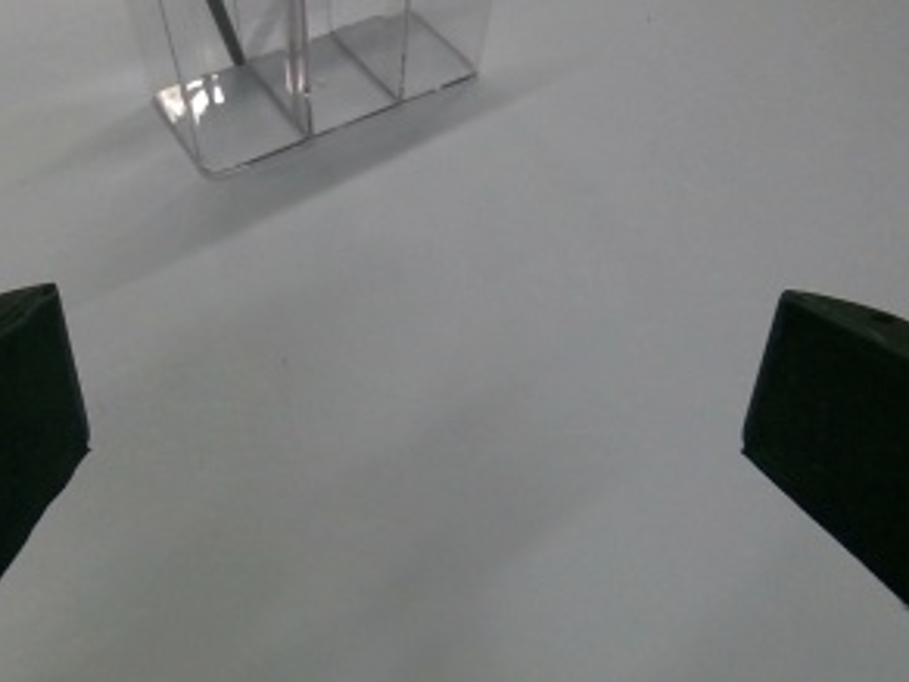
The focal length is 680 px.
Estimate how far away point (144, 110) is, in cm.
27.2
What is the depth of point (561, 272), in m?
0.23
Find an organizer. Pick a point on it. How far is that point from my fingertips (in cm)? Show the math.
Where the fingertips would meet: pixel (406, 344), depth ≈ 10.8 cm
Organizer: pixel (272, 70), depth ≈ 22.7 cm
Forward = object depth - fingertip depth = 22.7 - 10.8 = 11.9 cm
Right of the fingertips ≈ -4.0 cm
Down from the fingertips ≈ -9.8 cm
Straight-line distance = √(forward² + right² + down²) = √(11.9² + (-4.0)² + (-9.8)²) = 15.9 cm
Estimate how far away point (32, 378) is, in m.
0.08
